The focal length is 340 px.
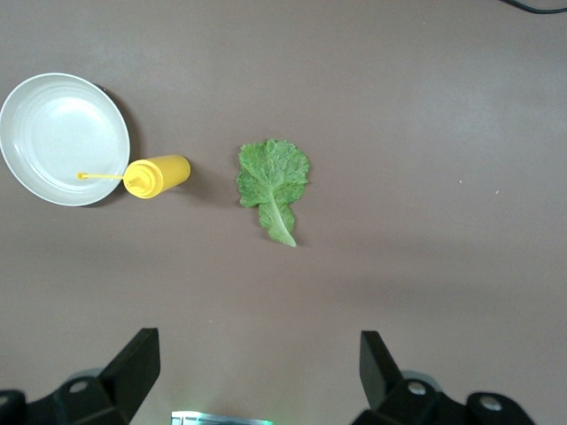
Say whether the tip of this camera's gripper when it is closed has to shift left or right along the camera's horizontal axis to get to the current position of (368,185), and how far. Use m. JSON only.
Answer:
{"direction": "right", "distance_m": 0.146}

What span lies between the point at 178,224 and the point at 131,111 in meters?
0.193

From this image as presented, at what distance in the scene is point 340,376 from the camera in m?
0.637

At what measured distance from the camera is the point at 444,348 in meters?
0.624

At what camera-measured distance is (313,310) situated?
1.993ft

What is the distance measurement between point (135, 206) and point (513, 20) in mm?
653

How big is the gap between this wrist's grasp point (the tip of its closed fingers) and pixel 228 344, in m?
0.501

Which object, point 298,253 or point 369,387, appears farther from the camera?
point 298,253

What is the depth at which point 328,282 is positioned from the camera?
1.954ft

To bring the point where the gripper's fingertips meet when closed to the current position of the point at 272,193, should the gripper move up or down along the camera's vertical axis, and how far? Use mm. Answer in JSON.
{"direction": "up", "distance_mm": 93}

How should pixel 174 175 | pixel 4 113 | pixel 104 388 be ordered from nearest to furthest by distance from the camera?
pixel 104 388 → pixel 174 175 → pixel 4 113

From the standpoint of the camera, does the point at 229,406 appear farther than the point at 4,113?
Yes

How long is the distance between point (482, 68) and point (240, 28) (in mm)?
373

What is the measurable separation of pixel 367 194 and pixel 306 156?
118 mm

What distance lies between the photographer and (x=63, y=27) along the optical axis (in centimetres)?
50.7

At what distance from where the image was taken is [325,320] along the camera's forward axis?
0.612 meters

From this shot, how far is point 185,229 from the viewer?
575 millimetres

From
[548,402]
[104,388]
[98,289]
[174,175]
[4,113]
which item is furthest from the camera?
[548,402]

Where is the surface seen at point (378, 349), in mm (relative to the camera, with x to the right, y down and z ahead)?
(35, 51, 129)

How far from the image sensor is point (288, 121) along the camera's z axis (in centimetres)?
53.7

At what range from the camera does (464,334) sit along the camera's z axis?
0.618 m

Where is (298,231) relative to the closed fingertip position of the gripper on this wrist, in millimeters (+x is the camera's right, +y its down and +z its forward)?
(31, -31, 412)

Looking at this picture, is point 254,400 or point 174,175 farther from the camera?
point 254,400

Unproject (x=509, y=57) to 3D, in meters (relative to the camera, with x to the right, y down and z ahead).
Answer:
(0.341, -0.240, 0.517)

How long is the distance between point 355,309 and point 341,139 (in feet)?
0.973

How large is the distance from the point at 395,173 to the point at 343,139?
0.103m

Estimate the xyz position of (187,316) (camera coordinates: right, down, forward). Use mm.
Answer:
(-176, 182, 610)
